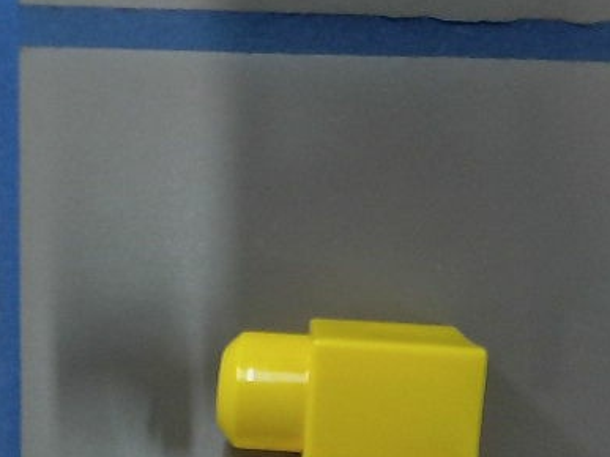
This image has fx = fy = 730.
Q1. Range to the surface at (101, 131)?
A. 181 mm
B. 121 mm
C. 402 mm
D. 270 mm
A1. A.

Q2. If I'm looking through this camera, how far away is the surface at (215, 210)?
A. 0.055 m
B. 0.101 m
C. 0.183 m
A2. C.

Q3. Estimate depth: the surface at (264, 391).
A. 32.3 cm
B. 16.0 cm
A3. B.

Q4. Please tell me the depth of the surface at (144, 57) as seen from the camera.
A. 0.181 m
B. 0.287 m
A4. A.

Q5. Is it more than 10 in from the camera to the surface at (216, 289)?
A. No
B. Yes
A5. A.

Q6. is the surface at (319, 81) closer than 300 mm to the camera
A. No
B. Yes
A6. B.

